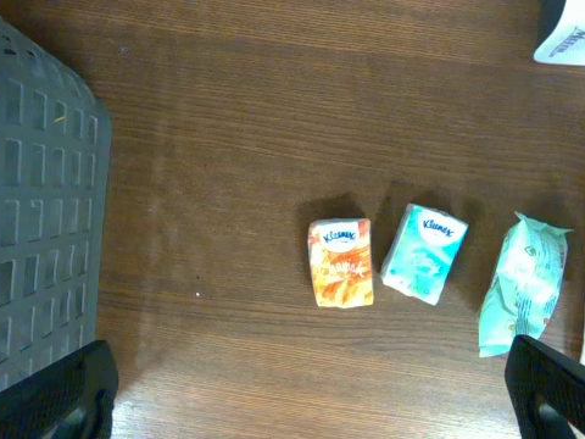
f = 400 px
- Now determine: point x=79, y=309 or point x=12, y=181, which is farther from the camera?
- point x=79, y=309
- From this vantage point, how far off is point x=115, y=176?
- approx. 38.9 centimeters
- What is the distance between point x=115, y=176 and point x=12, y=181, measured point to point?
- approx. 14.1 centimeters
- Check whether the distance from the camera to point x=455, y=211 exceeds 90 centimeters.
- no
